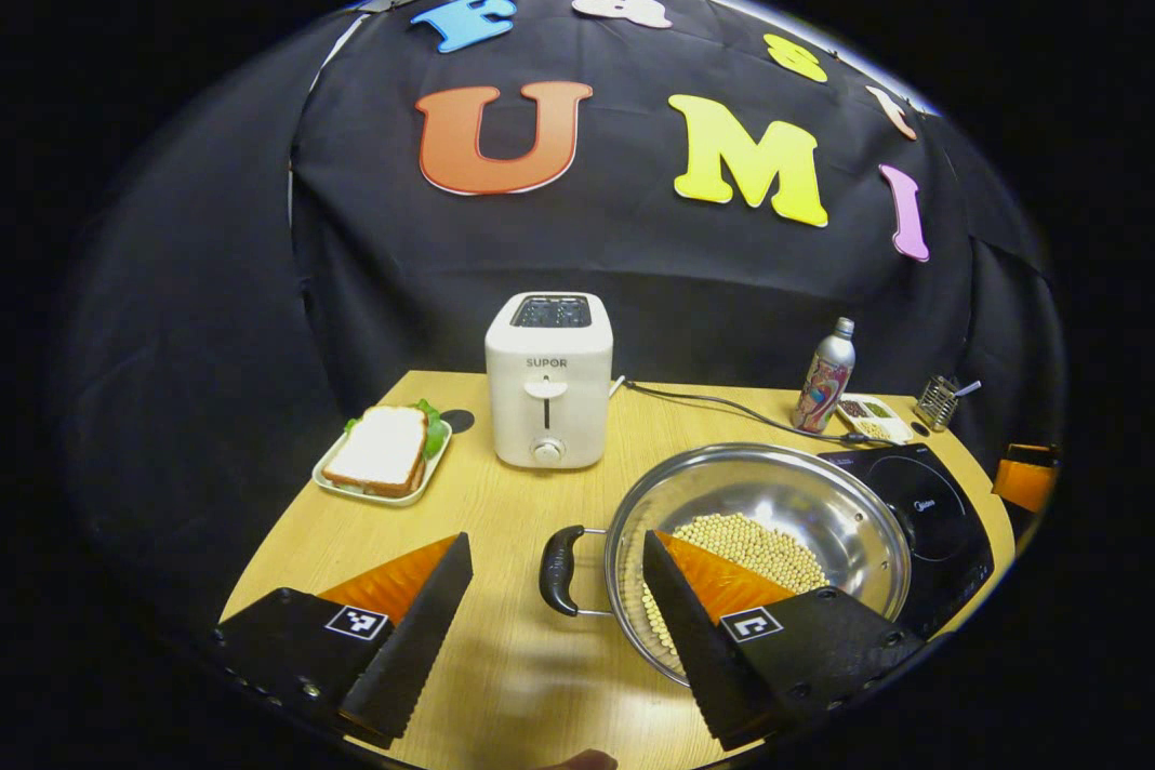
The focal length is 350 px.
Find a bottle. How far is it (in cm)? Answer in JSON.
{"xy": [832, 366], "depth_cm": 36.2}
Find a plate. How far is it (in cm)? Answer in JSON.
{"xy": [327, 485], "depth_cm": 28.0}
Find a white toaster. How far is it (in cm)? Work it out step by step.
Position in the image: (548, 342)
Edges: (488, 380), (609, 380)
Apparent size = 609 - 488 = 121 px
Actual size ≈ 10.7 cm
Distance = focal length × actual size / apparent size = 350 × 10.7 / 121 = 31.0 cm
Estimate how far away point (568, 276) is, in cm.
57.5
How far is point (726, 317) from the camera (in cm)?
61.6
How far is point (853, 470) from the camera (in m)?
0.312
